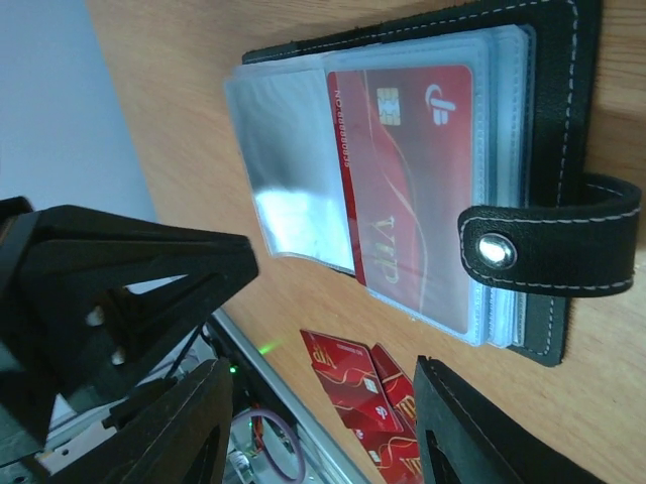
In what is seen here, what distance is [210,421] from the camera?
0.275 ft

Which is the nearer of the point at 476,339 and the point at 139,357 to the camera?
the point at 476,339

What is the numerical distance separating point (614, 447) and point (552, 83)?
0.358ft

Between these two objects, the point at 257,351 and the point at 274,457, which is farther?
the point at 274,457

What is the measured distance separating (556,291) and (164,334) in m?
0.138

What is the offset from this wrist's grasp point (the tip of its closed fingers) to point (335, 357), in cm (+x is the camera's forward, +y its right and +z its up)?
(16.1, 0.9, -4.3)

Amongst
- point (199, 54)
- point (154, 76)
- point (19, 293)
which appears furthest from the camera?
point (154, 76)

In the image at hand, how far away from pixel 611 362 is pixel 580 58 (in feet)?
0.266

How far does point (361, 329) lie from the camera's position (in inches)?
8.54

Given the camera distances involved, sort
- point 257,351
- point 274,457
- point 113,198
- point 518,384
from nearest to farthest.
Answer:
point 518,384 → point 257,351 → point 274,457 → point 113,198

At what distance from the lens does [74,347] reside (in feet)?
0.449

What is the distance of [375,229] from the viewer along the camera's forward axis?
0.480 ft

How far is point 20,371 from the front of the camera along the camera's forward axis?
4.63 inches

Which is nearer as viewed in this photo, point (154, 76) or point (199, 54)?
point (199, 54)

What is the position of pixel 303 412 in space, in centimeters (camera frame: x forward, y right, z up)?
(38.1, -1.6, -16.7)

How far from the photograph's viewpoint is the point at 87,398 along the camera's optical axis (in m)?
0.145

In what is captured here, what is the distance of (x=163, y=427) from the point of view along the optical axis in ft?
0.205

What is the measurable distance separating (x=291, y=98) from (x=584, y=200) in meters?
0.112

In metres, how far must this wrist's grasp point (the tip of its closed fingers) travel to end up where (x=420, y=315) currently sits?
0.063

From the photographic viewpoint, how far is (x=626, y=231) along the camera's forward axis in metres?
0.079

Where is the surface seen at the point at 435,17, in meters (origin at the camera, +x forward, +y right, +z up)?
(0.106, 0.031, 0.060)

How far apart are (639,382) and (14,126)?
0.620m

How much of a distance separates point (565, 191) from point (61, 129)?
1.939 ft

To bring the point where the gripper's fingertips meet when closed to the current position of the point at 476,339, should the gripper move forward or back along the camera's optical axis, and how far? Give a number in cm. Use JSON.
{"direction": "forward", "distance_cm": 3.4}

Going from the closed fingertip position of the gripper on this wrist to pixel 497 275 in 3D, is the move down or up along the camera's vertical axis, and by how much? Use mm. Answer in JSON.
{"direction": "up", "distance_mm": 25}

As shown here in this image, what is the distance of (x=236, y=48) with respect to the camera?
0.202 m

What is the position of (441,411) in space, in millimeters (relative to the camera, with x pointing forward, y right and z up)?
(78, 24, -34)
